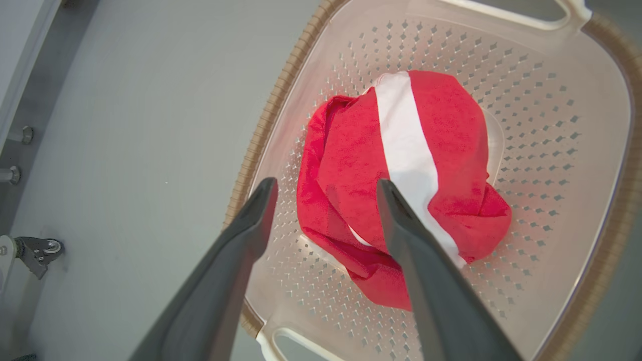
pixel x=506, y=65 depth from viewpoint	222 mm.
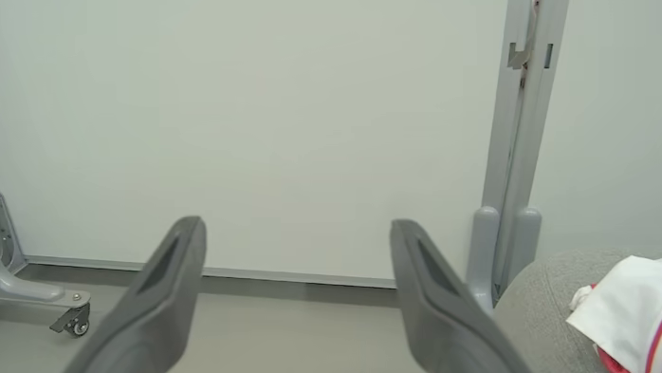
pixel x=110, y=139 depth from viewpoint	832 mm.
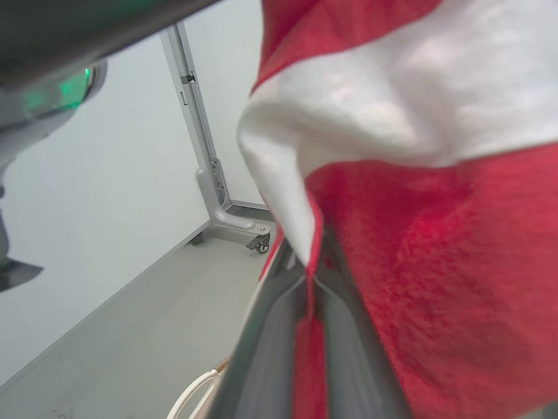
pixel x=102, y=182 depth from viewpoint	696 mm.
